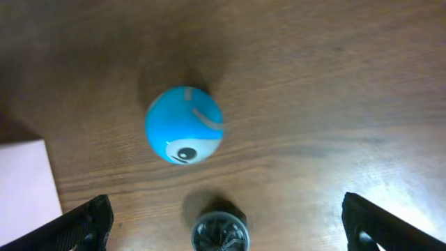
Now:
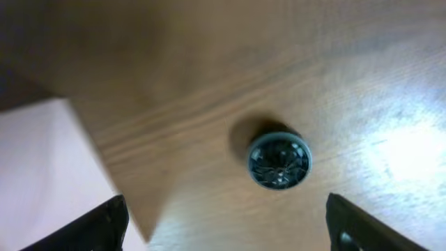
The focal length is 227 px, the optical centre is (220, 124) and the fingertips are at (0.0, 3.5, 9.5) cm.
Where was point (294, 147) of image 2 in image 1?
[234, 228]
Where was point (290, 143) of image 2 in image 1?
[231, 223]
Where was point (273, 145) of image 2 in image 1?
[217, 222]
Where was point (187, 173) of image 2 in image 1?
[139, 231]
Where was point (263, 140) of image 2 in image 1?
[209, 216]
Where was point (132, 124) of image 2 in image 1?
[98, 175]
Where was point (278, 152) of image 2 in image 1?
[219, 230]
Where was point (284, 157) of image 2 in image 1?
[224, 236]
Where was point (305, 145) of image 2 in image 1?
[244, 228]
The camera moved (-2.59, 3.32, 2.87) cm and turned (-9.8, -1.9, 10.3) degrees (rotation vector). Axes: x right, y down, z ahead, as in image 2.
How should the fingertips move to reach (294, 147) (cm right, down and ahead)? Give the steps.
Match in image 1: (234, 228)
Lens distortion: small
Corrected for the turn = (234, 228) rotated by (9.8, 1.9, -10.3) degrees = (255, 180)
Parallax in x = 255 - 294 = -39 px
Pixels from centre = 255 - 220 = 35 px
Depth = (focal length · move right - pixels from centre · move ahead) / parallax = (227 · (-2.59) - 35 · 2.87) / (-39) = (-587.93 - 100.45) / (-39) = -688.38 / (-39) = 17.7 cm
Right of the camera = (x - centre x) · depth / focal length = (294 - 220) · 17.7 / 227 = 5.8 cm
Down from the camera = (y - centre y) · depth / focal length = (147 - 124) · 17.7 / 227 = 1.8 cm
From the fingertips = (right, down, depth) - fingertips = (5.8, 1.8, 17.7) - (0.0, 3.5, 9.5) = (5.8, -1.7, 8.2) cm
Between the fingers? no
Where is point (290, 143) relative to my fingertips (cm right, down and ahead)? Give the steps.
Match in image 1: (231, 223)
Lens distortion: small
Corrected for the turn = (231, 223) rotated by (9.8, 1.9, -10.3) degrees = (251, 176)
Parallax in x = 251 - 290 = -39 px
Pixels from centre = 251 - 220 = 31 px
Depth = (focal length · move right - pixels from centre · move ahead) / parallax = (227 · (-2.59) - 31 · 2.87) / (-39) = (-587.93 - 88.97) / (-39) = -676.9 / (-39) = 17.4 cm
Right of the camera = (x - centre x) · depth / focal length = (290 - 220) · 17.4 / 227 = 5.4 cm
Down from the camera = (y - centre y) · depth / focal length = (143 - 124) · 17.4 / 227 = 1.5 cm
From the fingertips = (right, down, depth) - fingertips = (5.4, 1.5, 17.4) - (0.0, 3.5, 9.5) = (5.4, -2.0, 7.9) cm
Between the fingers? no
